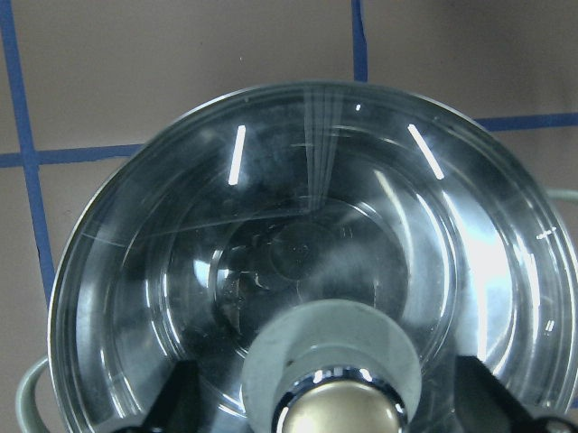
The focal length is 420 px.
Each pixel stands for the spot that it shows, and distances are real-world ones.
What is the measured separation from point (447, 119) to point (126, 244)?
159 mm

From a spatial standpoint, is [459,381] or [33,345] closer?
[459,381]

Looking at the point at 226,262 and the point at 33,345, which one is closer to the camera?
the point at 226,262

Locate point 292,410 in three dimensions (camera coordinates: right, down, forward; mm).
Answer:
(0, 62, 132)

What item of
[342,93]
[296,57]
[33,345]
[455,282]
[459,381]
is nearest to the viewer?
[459,381]

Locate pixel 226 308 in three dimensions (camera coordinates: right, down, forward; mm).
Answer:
(-45, 63, 285)

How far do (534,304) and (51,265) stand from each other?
1.066 ft

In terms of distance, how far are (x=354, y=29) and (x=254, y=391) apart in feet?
0.814

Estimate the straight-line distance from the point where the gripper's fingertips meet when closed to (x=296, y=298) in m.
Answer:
0.129

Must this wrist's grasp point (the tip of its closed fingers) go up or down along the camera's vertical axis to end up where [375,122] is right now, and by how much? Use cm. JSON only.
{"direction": "up", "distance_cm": 10.1}

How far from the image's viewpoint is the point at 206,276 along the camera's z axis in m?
0.274

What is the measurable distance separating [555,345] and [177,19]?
0.301m

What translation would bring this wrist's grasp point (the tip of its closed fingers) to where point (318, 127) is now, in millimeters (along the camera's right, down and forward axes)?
(0, -100, 38)

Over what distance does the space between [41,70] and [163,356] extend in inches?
8.57

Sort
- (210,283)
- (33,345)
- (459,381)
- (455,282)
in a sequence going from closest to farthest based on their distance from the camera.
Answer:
(459,381)
(455,282)
(210,283)
(33,345)

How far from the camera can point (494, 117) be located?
0.308m

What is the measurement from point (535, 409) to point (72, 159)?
324 millimetres

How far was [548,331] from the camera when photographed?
0.653 ft

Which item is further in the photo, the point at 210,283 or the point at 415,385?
the point at 210,283

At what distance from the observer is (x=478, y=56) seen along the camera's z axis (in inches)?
11.83

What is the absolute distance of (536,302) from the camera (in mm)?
201

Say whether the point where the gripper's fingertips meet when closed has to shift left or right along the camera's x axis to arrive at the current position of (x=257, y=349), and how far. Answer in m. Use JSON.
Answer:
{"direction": "left", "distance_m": 0.025}

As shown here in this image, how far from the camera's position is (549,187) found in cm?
31.9

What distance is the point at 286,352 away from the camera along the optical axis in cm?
15.6

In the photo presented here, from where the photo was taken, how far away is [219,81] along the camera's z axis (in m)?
0.299

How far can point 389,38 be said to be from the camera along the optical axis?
297 mm

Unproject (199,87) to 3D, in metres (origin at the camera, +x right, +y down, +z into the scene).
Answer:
(-0.067, -0.092, 0.299)
